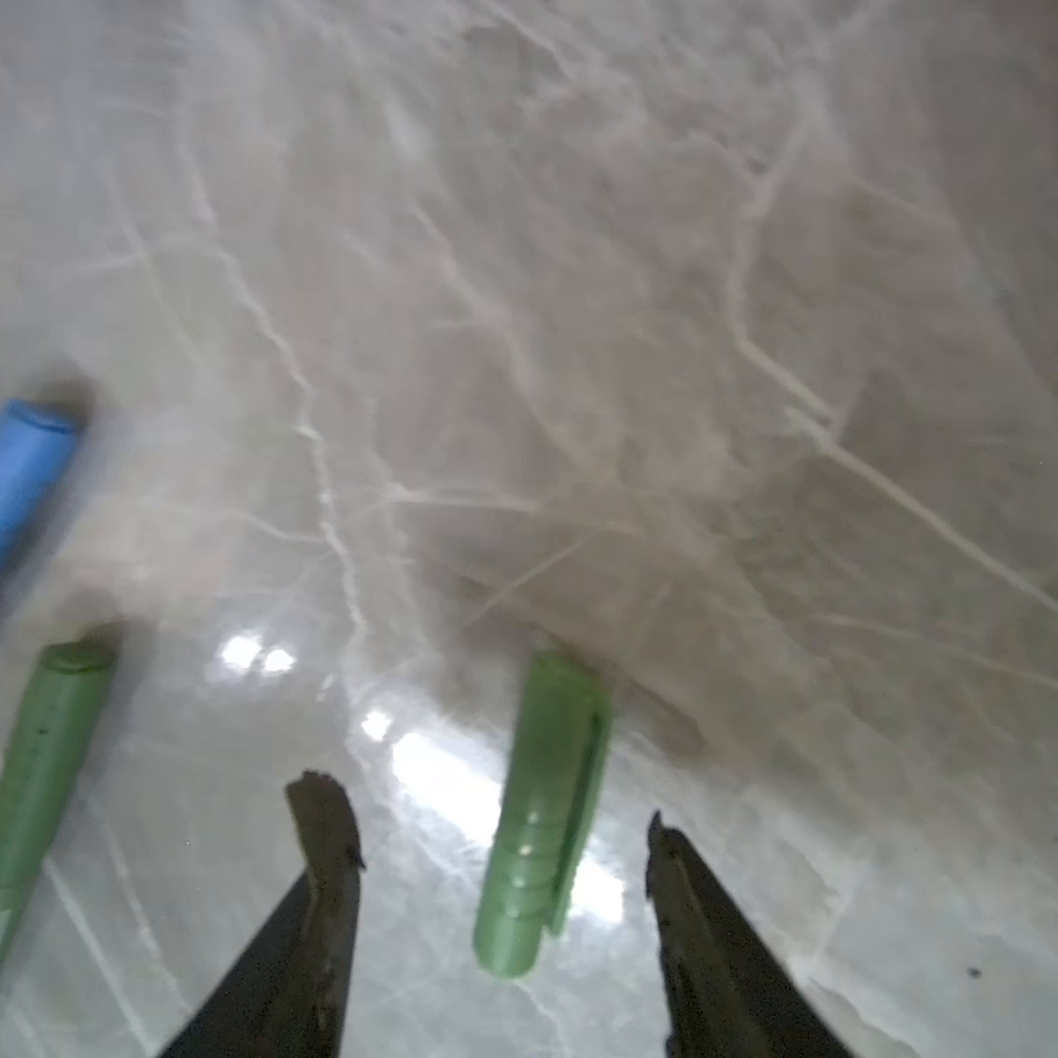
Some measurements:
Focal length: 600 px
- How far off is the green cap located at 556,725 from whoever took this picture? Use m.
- About 0.106 m.
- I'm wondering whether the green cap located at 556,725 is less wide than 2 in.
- Yes.
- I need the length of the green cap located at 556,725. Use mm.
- About 64 mm.
